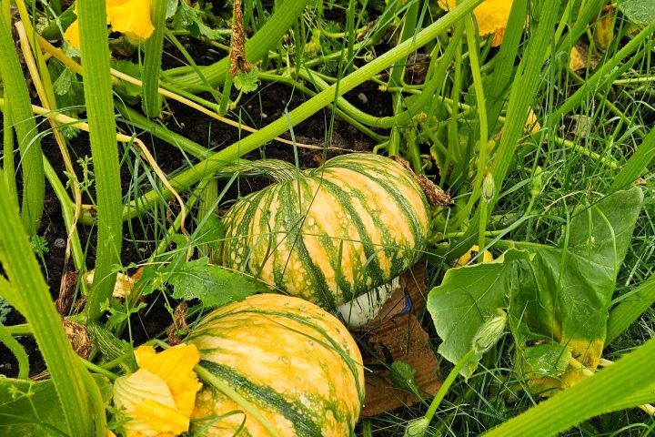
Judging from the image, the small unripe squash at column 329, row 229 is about 0.8 ft long.
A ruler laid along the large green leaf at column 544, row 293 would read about 0.9 ft.
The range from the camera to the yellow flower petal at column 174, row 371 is 3.4 ft.
